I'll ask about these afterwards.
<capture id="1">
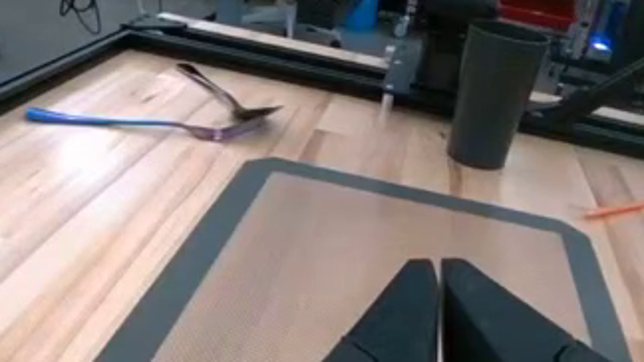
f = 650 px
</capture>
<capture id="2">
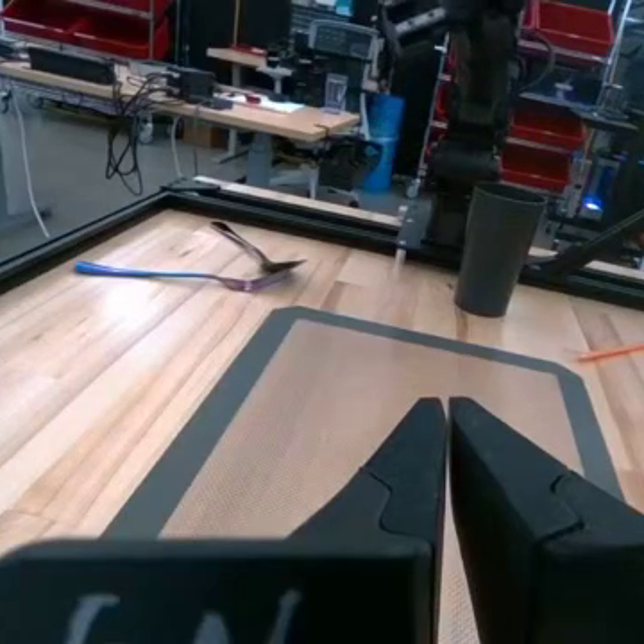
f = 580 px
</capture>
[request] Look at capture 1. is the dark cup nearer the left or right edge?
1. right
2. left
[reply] 1
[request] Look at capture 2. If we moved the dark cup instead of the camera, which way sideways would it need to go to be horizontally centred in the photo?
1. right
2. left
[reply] 2
